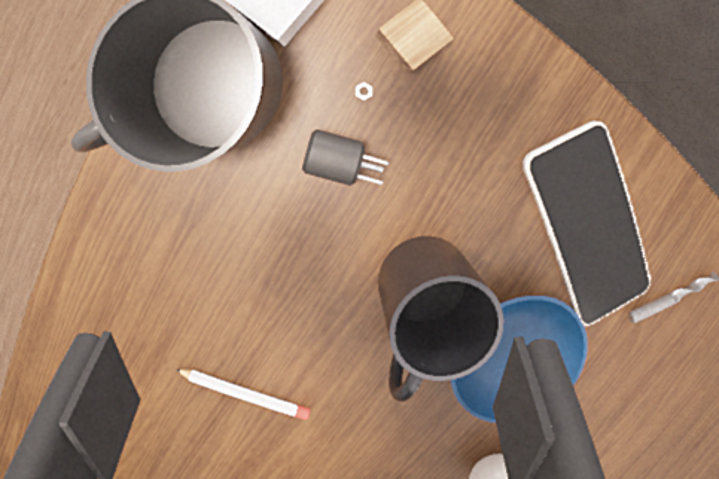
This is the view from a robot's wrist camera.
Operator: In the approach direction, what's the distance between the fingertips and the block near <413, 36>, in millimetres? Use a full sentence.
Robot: Measured along the approach axis, the fingertips are short of the block near <413, 36> by 227 millimetres.
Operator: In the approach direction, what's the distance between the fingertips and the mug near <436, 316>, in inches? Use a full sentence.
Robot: Along the gripper's pointing direction, the mug near <436, 316> lies ahead of the fingertips by 7.7 inches.
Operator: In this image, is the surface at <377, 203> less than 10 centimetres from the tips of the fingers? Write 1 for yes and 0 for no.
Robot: 0
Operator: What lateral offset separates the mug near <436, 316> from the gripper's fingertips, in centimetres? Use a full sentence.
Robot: Measured left/right from the fingertips, the mug near <436, 316> sits 7.3 centimetres to the right.
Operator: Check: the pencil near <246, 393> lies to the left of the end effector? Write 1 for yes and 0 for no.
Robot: 1
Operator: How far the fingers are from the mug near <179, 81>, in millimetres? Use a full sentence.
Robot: The gap between the jaw tips and the mug near <179, 81> is about 263 millimetres.
